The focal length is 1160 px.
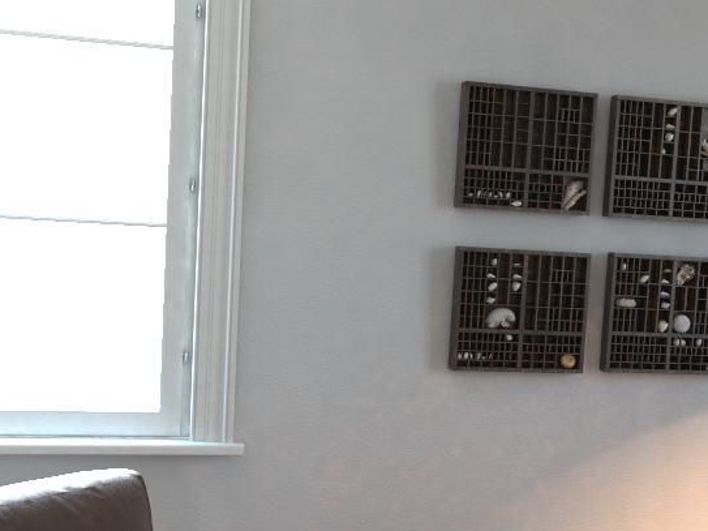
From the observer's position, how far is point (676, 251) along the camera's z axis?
4032mm

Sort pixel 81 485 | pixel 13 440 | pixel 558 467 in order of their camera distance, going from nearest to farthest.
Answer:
1. pixel 81 485
2. pixel 13 440
3. pixel 558 467

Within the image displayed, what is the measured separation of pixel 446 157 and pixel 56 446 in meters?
1.54

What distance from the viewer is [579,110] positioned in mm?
3881

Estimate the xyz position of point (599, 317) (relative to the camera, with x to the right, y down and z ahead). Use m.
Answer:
(0.86, 0.18, 3.98)

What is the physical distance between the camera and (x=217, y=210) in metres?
3.73

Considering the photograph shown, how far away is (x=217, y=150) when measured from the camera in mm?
3724

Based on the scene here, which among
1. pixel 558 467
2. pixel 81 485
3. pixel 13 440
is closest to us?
pixel 81 485

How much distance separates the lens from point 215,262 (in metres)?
3.73

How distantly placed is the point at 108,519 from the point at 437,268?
1.45 metres

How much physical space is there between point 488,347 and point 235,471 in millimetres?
922

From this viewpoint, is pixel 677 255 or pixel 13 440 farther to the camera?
pixel 677 255

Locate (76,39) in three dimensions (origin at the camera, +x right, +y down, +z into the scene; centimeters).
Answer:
(-85, -69, 371)

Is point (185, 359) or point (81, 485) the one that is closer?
point (81, 485)

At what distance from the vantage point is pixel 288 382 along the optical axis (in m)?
3.79

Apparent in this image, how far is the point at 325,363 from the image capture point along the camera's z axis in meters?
3.81

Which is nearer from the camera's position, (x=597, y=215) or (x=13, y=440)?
(x=13, y=440)

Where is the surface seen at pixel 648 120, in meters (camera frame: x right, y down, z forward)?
(1.02, -0.50, 3.96)

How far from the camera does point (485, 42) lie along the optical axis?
12.8 ft

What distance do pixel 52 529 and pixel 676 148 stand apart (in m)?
2.40

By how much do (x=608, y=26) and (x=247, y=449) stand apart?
1.89 metres

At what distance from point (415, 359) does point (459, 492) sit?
1.59 ft

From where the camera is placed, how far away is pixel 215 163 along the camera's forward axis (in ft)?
12.2
